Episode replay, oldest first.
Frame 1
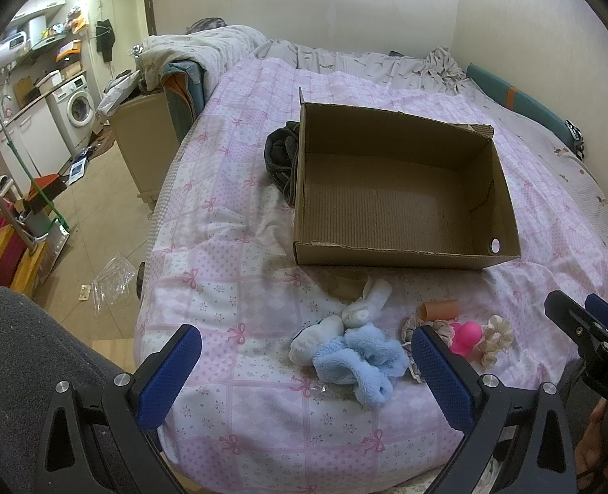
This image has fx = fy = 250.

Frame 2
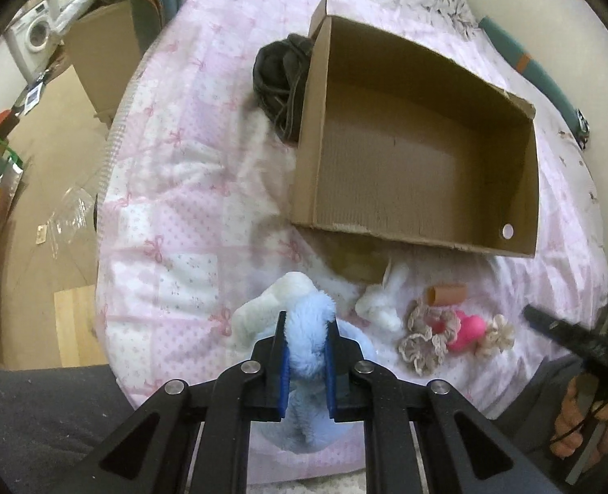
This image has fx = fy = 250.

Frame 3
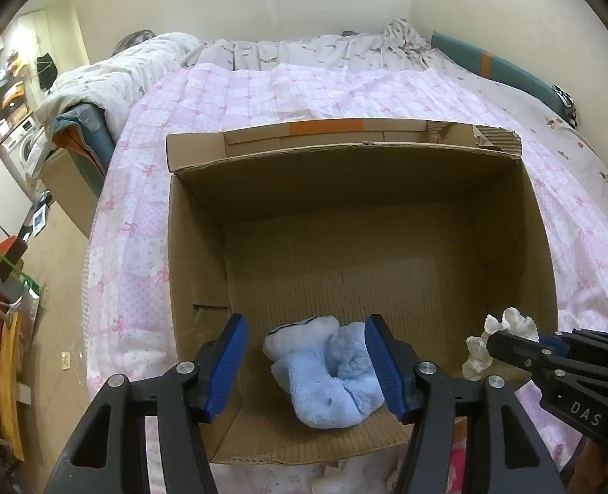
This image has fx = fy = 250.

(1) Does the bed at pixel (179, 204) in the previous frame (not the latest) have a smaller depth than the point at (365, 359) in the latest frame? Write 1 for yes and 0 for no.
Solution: 0
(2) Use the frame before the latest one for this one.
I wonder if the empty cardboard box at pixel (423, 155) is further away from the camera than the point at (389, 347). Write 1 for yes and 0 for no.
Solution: 1
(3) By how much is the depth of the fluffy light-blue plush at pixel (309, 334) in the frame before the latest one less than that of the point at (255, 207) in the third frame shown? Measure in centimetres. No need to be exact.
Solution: 11 cm
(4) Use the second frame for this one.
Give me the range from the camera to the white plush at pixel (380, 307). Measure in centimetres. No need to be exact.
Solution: 20 cm
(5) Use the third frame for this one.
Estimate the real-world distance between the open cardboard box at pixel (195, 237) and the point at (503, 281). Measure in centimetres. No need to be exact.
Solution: 28 cm
